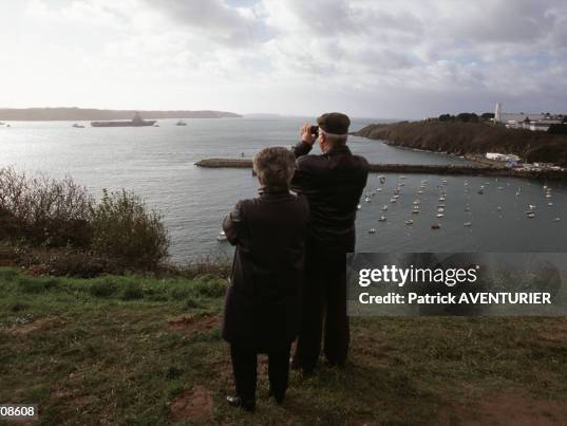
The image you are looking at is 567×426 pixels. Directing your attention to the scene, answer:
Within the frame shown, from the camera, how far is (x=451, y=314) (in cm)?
511

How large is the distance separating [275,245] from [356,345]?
80.8 inches

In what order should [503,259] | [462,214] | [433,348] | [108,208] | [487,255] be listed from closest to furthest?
[433,348]
[487,255]
[503,259]
[108,208]
[462,214]

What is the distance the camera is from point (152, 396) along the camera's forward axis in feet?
10.5

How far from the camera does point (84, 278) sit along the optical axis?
8.30m

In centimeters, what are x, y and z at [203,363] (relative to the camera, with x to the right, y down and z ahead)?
(-70, 132, 369)

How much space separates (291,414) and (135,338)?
2.08m

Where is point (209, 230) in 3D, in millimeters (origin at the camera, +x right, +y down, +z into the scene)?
(-5114, 1241, 29171)

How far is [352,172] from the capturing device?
313cm

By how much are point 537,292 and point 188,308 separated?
508 cm

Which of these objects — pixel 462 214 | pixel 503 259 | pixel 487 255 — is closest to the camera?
pixel 487 255

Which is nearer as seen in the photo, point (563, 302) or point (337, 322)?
point (337, 322)

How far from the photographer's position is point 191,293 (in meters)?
6.51

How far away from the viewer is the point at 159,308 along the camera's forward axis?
5.36 metres

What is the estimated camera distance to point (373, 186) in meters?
52.1

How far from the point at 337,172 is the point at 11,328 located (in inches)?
157

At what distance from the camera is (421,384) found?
341 centimetres

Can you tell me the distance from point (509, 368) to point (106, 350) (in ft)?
12.2

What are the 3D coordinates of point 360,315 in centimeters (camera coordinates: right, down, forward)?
(94, 125, 512)

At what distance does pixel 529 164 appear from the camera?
2752 inches

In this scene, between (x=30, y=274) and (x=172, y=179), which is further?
(x=172, y=179)

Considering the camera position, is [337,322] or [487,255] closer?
[337,322]

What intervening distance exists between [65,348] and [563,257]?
9539 millimetres
